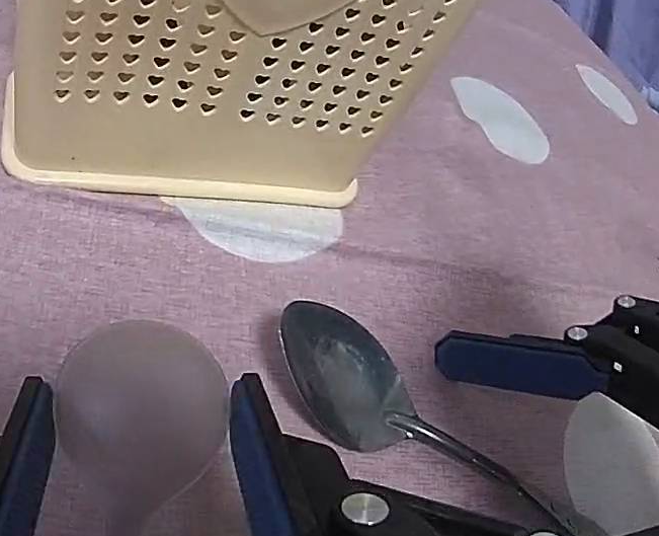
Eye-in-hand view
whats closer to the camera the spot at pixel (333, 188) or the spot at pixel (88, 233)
The spot at pixel (88, 233).
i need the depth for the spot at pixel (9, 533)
~7.2 cm.
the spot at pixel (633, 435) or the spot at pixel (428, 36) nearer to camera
The spot at pixel (428, 36).
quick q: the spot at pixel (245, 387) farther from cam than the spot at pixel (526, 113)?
No.
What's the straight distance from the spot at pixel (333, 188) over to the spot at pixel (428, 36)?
~7.4 cm.
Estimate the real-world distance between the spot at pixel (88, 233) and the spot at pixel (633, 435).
~23.7 cm.
